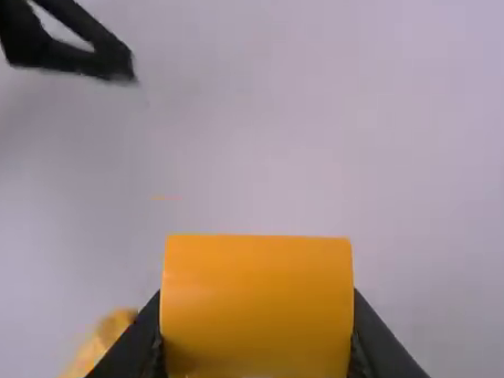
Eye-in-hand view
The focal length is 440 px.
I'm about to grab the curved yellow block at x=254, y=306. How wide is it? Tell me briefly.
roughly 33 millimeters

